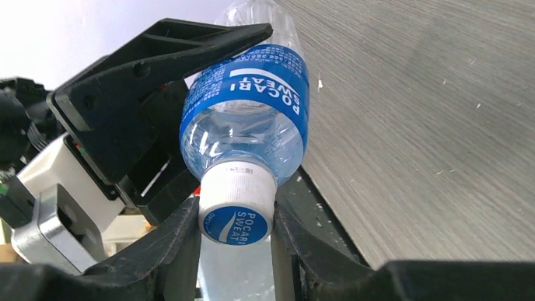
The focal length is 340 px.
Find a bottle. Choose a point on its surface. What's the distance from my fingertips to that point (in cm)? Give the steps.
Where the fingertips would meet: at (236, 207), depth ≈ 14.9 cm
Bottle: at (246, 107), depth ≈ 15.0 cm
Ahead = object depth - fingertip depth = 15.0 - 14.9 = 0.1 cm
Right of the fingertips ≈ 0.5 cm
Down from the fingertips ≈ -4.4 cm
Distance = √(ahead² + right² + down²) = √(0.1² + 0.5² + (-4.4)²) = 4.4 cm
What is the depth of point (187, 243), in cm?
10.7
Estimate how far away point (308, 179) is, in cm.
42.9
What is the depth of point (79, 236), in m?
0.168
